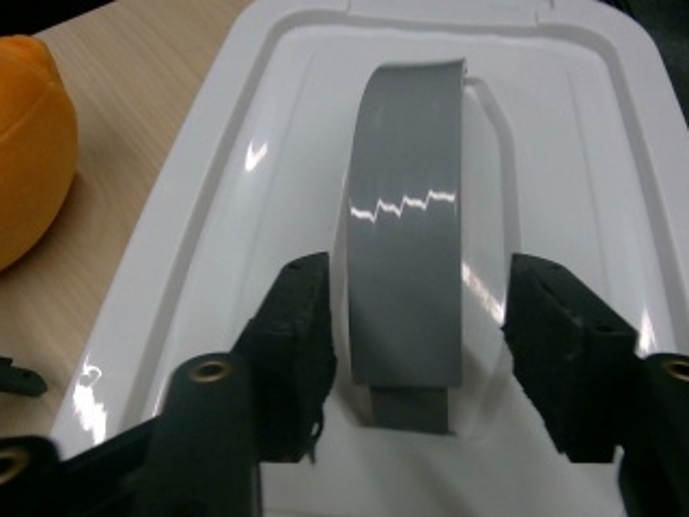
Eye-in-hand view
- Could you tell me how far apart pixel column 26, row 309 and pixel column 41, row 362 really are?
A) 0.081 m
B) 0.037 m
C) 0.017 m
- B
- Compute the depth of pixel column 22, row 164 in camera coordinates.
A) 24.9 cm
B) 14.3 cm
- A
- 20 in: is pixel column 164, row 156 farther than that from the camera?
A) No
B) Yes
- A
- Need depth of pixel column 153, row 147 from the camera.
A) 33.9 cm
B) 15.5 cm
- A
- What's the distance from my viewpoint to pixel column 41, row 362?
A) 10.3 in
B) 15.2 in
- A
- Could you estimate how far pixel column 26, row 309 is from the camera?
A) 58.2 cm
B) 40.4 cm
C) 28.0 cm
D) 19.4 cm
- C
